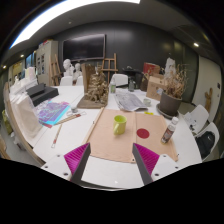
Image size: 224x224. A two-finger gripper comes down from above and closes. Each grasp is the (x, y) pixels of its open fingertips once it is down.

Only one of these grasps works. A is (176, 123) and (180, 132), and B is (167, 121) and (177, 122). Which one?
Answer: B

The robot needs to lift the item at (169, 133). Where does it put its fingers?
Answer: [[169, 121], [177, 126]]

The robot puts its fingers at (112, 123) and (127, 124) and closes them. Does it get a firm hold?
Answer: Yes

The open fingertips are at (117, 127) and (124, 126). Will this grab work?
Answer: No

